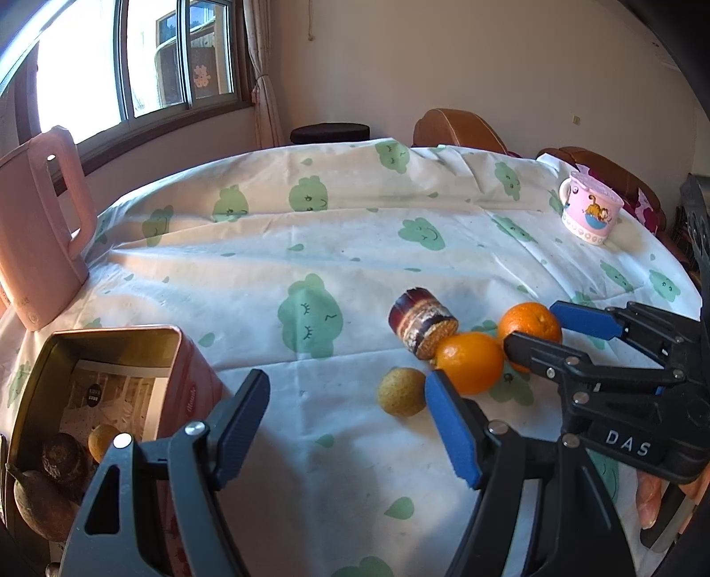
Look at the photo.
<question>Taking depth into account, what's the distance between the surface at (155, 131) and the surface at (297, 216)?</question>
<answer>1310 millimetres</answer>
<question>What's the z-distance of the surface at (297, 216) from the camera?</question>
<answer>275 millimetres</answer>
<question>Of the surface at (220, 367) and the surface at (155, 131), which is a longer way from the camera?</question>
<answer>the surface at (155, 131)</answer>
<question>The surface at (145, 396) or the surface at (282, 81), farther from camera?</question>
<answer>the surface at (282, 81)</answer>
